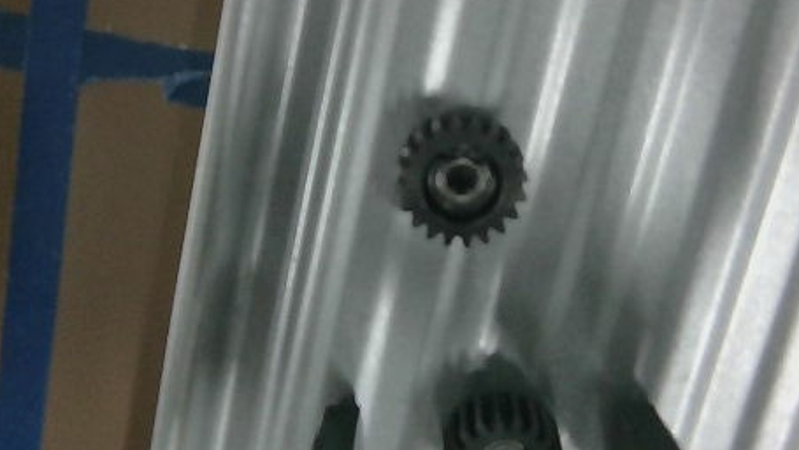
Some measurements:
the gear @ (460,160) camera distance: 134 millimetres
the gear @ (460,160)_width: 20 millimetres
